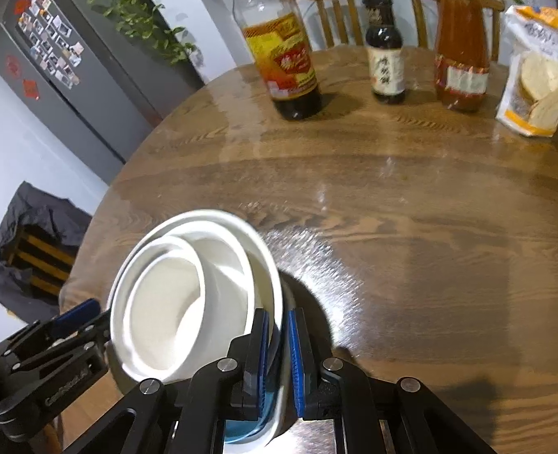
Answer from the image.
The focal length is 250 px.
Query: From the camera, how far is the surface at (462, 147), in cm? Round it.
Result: Around 21 centimetres.
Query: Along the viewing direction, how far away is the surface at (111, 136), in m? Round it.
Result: Its depth is about 1.06 metres.
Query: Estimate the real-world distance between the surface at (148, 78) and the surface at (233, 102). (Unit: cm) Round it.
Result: I get 87 centimetres.
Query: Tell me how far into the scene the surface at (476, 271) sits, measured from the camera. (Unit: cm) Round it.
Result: It's roughly 15 centimetres from the lens.
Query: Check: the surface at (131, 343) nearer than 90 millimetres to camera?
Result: no
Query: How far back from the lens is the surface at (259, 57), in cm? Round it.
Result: That's 23 centimetres.
